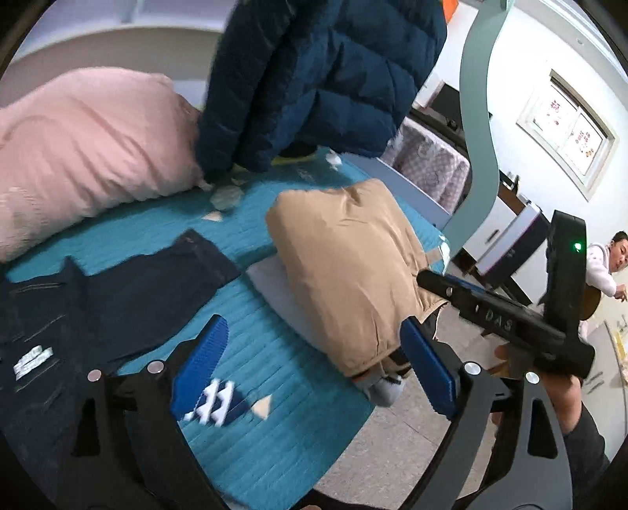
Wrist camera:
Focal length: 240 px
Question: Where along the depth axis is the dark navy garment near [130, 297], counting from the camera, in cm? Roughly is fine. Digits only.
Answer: 26

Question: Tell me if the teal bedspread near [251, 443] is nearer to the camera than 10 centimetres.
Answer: no

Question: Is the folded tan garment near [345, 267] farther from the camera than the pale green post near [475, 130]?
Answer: no

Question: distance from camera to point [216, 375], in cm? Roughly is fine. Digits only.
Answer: 26

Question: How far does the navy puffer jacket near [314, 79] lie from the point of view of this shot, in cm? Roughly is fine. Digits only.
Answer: 33

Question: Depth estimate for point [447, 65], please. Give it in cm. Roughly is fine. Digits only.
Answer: 153

